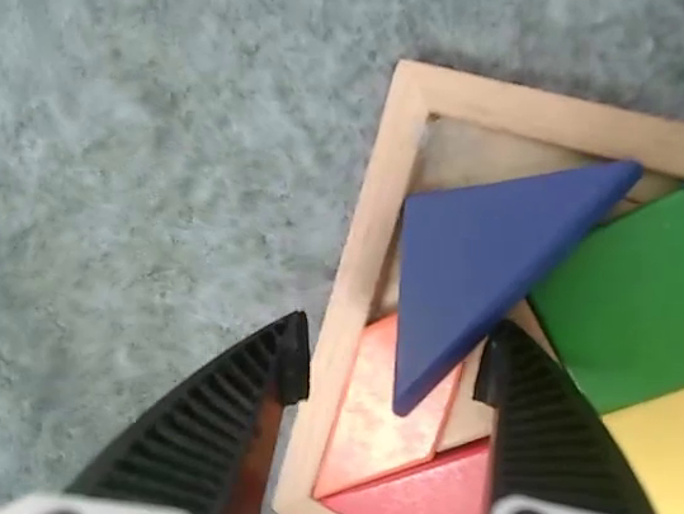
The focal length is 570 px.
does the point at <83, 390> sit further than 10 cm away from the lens yes
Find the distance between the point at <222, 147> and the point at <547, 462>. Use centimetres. 12.2 cm
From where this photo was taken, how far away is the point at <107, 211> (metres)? 0.191 m
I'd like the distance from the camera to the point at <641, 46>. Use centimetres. 12.3 cm
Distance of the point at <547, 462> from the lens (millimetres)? 87 mm
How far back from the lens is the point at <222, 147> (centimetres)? 16.9 cm
